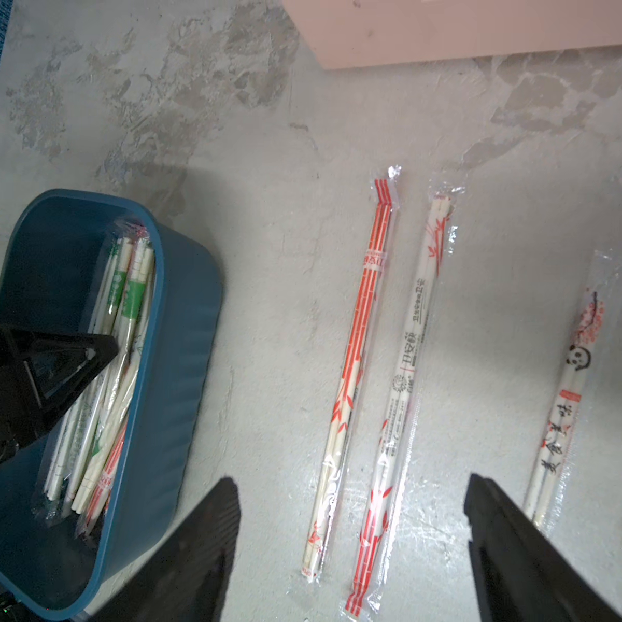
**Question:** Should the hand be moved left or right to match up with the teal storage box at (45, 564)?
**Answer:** left

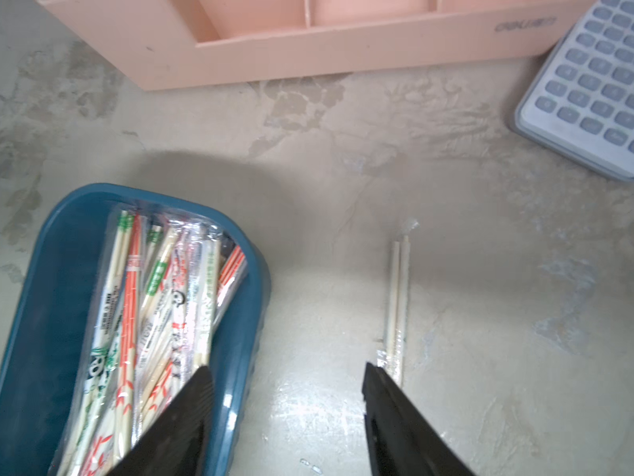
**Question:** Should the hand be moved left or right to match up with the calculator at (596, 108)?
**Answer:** right

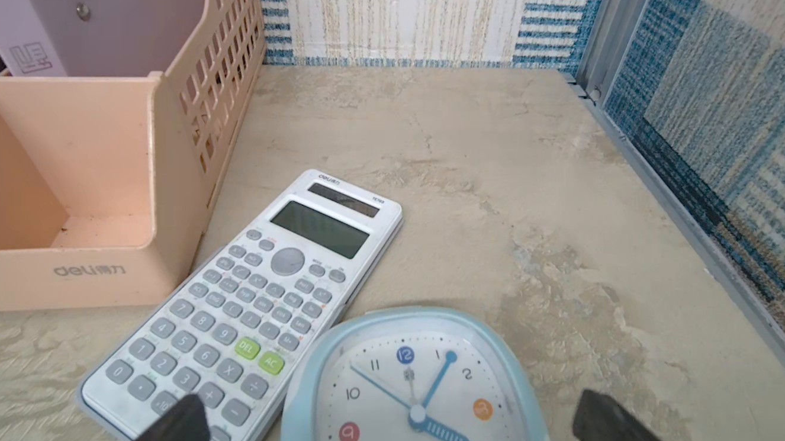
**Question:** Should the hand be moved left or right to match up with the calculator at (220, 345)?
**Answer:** left

